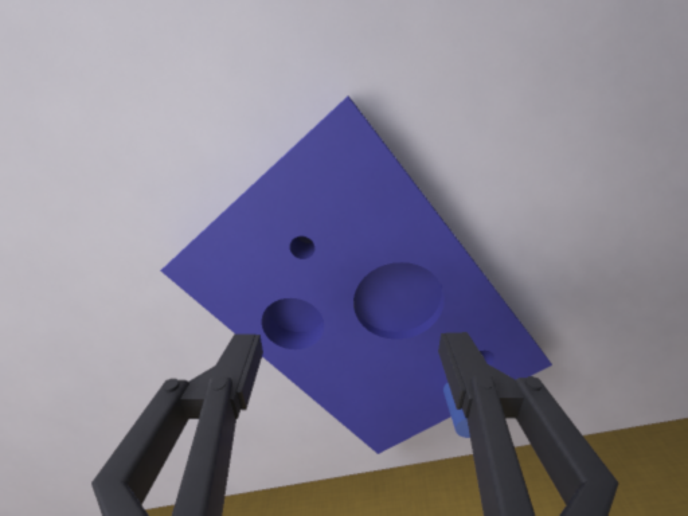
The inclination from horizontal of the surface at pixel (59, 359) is 0°.
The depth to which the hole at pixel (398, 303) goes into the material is 0.7 cm.
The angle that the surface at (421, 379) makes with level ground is 0°.
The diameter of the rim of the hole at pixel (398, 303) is 5.1 cm.
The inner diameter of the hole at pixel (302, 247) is 1.3 cm.
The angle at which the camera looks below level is 64°.
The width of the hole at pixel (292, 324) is 3.7 cm.
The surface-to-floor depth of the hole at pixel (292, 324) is 1.7 cm.
